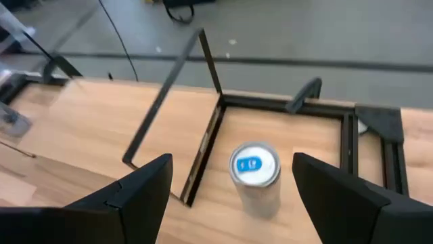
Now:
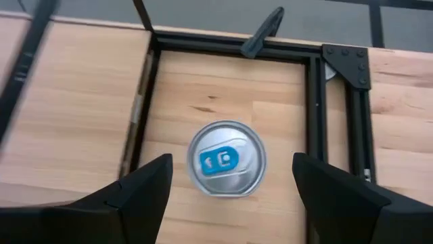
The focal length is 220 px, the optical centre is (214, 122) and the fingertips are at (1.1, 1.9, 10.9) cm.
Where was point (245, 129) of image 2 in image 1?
[269, 148]
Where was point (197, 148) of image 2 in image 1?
[236, 158]
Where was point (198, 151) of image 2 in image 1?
[237, 159]
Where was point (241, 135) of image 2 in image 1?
[266, 152]
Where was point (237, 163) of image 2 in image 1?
[261, 166]
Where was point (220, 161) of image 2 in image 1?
[250, 164]
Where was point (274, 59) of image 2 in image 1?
[314, 115]
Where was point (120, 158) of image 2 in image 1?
[187, 176]
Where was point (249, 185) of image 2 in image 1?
[268, 180]
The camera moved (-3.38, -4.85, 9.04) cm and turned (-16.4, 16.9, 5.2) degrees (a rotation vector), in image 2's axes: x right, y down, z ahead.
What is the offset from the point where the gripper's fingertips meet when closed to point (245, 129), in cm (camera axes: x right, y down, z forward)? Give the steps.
Same point in image 1: (269, 148)
Lens distortion: small
With the camera's turn undone = (269, 148) rotated by (16.4, -16.9, -5.2) degrees = (202, 82)
Disparity in y = 82 - 129 = -47 px
Pixels from centre = 82 - 122 = -40 px
Depth = (focal length × move down - pixels from centre × move ahead) / disparity = (220 × (-4.85) - (-40) × 9.04) / (-47) = (-1067 - (-361.6)) / (-47) = -705.4 / (-47) = 15.0 cm
Right of the camera = (x - centre x) × depth / focal length = (245 - 214) × 15.0 / 220 = 2.1 cm
Down from the camera = (y - centre y) × depth / focal length = (129 - 122) × 15.0 / 220 = 0.5 cm
From the fingertips = (right, down, depth) - fingertips = (2.1, 0.5, 15.0) - (1.1, 1.9, 10.9) = (1.0, -1.4, 4.1) cm
Between the fingers? no
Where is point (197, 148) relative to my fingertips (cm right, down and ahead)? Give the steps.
Same point in image 1: (236, 158)
Lens distortion: small
With the camera's turn undone = (236, 158) rotated by (16.4, -16.9, -5.2) degrees = (170, 95)
Disparity in y = 95 - 148 = -53 px
Pixels from centre = 95 - 122 = -27 px
Depth = (focal length × move down - pixels from centre × move ahead) / disparity = (220 × (-4.85) - (-27) × 9.04) / (-53) = (-1067 - (-244.08)) / (-53) = -822.92 / (-53) = 15.5 cm
Right of the camera = (x - centre x) × depth / focal length = (197 - 214) × 15.5 / 220 = -1.2 cm
Down from the camera = (y - centre y) × depth / focal length = (148 - 122) × 15.5 / 220 = 1.8 cm
From the fingertips = (right, down, depth) - fingertips = (-1.2, 1.8, 15.5) - (1.1, 1.9, 10.9) = (-2.3, -0.1, 4.6) cm
Between the fingers? no
